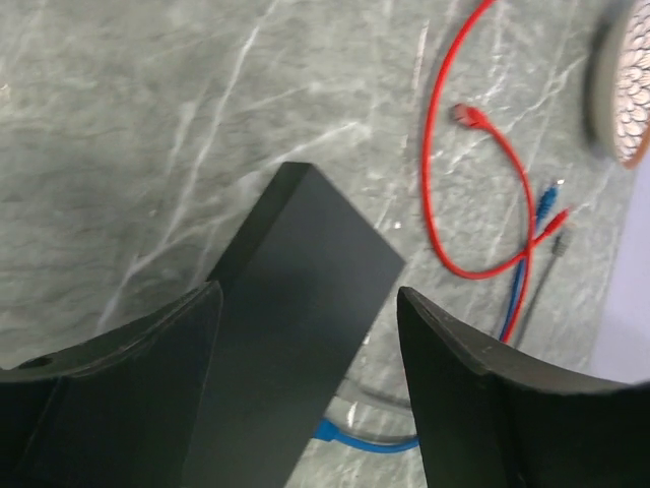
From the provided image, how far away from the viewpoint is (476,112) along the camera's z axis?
311 mm

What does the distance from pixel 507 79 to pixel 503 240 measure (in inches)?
5.76

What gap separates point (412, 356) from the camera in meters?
0.12

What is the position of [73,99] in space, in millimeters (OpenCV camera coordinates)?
(-93, -55, 147)

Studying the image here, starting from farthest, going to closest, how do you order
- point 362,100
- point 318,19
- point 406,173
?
1. point 406,173
2. point 362,100
3. point 318,19

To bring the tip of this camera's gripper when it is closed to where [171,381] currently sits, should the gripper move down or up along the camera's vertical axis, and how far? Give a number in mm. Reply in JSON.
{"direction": "down", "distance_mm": 17}

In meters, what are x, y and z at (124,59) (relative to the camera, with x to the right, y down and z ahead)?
(-0.078, -0.074, 0.155)

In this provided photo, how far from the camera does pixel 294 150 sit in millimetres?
213

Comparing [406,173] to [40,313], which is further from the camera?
[406,173]

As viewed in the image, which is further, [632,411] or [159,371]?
[159,371]

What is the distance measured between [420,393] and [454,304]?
0.25 meters

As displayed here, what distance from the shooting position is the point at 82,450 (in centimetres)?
6.7

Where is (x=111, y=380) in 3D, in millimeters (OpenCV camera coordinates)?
(-40, 25, 75)

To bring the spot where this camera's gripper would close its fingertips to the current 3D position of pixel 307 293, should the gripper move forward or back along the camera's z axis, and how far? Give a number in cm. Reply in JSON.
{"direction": "forward", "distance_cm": 5.5}

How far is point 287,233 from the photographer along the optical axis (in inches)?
7.43

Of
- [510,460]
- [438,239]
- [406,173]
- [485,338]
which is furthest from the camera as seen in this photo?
[438,239]

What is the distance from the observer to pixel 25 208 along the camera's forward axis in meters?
0.14

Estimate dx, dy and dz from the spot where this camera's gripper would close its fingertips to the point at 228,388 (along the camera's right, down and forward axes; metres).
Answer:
(-0.038, 0.048, 0.034)

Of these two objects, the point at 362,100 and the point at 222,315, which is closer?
the point at 222,315

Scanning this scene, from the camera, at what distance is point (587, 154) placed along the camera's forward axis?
1.604 ft

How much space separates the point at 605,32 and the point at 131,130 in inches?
21.07

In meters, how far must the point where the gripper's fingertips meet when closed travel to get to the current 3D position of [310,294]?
0.06

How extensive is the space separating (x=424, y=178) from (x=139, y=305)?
0.20 metres

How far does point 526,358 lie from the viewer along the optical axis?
0.272 ft

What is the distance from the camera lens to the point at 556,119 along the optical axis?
41.3 cm

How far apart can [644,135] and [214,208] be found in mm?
599

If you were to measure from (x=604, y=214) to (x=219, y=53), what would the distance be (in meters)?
0.61
